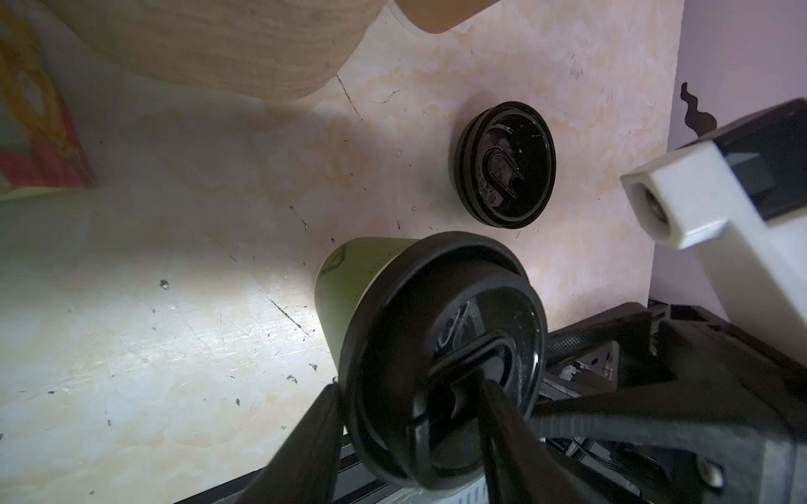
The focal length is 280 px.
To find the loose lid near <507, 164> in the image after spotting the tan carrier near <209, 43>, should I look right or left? right
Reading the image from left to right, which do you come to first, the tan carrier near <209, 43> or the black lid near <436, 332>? the tan carrier
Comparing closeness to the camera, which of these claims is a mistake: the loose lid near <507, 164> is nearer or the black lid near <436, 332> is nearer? the loose lid is nearer
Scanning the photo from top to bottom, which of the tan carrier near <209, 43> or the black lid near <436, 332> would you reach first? the tan carrier
